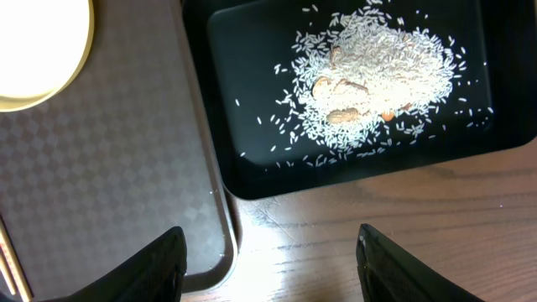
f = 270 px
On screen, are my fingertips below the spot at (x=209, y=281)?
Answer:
No.
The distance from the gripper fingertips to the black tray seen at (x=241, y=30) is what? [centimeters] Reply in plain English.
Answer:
Straight-line range from the fingertips to the black tray seen at (x=241, y=30): 22.1 cm.
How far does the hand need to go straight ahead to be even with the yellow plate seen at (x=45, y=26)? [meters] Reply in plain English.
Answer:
Looking down the gripper's axis, the fingertips are behind the yellow plate seen at (x=45, y=26) by 0.217 m.
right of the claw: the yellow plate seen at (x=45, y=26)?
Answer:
No.
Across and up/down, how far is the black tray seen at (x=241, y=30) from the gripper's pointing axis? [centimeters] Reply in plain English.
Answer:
The sideways and vertical offset from the gripper's axis to the black tray seen at (x=241, y=30) is 2.5 cm to the left and 6.7 cm up.
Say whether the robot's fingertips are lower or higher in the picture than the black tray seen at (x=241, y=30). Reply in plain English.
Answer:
In the picture, the robot's fingertips appear lower than the black tray seen at (x=241, y=30).
